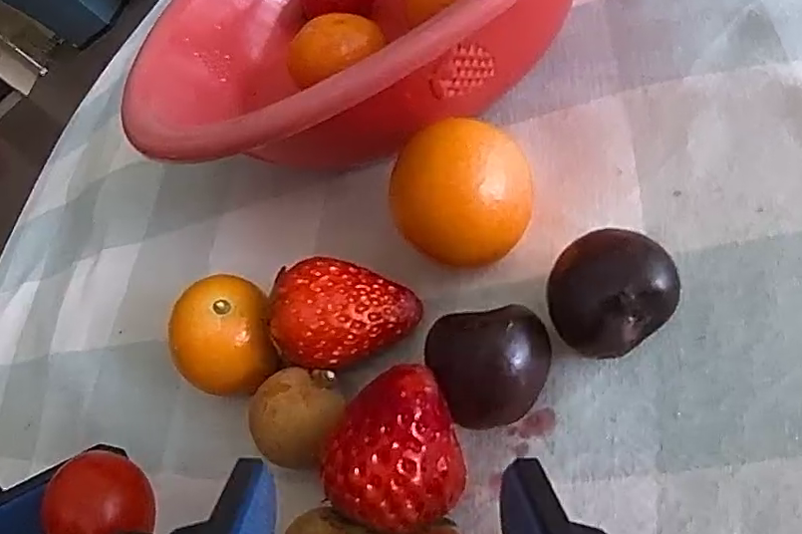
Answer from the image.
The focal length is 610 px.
Across the image, toward the tomato at column 95, row 497, which way does the strawberry at column 394, row 456 need to go? Left or right?
=> Left
Does the strawberry at column 394, row 456 stay within the width that fits between gripper fingers opened to 2 centimetres? Answer yes or no.
=> No
